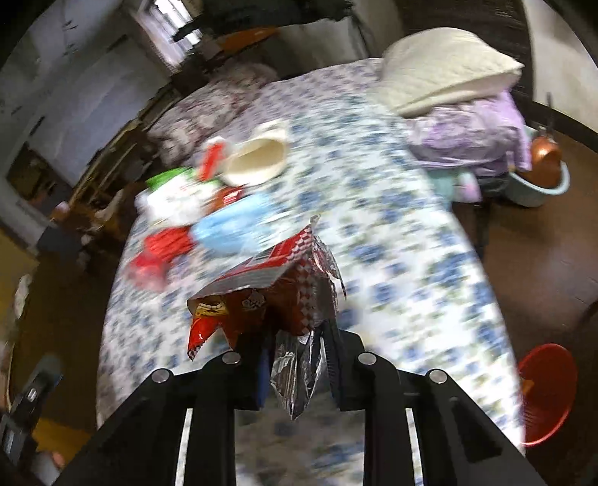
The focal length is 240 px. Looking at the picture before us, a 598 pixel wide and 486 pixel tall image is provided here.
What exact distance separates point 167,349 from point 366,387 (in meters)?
0.20

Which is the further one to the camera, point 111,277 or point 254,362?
point 111,277

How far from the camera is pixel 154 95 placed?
7.499ft

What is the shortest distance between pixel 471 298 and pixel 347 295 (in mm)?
78

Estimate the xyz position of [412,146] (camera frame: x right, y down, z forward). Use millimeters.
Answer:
(208, -181, 372)

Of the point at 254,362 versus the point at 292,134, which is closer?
the point at 254,362

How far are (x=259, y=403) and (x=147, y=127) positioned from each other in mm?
3564

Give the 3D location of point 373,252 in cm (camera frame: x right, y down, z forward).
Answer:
(4.9, 0.6, 15.2)

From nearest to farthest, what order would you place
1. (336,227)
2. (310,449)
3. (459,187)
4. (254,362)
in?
(254,362) < (310,449) < (336,227) < (459,187)

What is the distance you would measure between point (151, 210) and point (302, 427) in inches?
8.80

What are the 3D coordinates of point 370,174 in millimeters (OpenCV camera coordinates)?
(61, -59, 191)

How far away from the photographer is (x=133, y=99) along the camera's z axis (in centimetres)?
209.6

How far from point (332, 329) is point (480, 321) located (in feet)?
0.29

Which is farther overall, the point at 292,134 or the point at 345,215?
the point at 292,134

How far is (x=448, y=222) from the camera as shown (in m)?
0.14

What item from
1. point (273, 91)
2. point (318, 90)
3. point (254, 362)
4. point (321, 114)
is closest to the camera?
point (254, 362)

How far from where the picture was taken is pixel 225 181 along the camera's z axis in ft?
0.85

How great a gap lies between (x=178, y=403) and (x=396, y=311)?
119mm

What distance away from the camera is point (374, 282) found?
0.462ft

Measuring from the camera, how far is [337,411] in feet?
0.35

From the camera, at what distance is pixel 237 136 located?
0.85 meters

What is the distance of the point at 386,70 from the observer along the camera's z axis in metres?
0.57

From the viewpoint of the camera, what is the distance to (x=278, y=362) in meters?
0.10
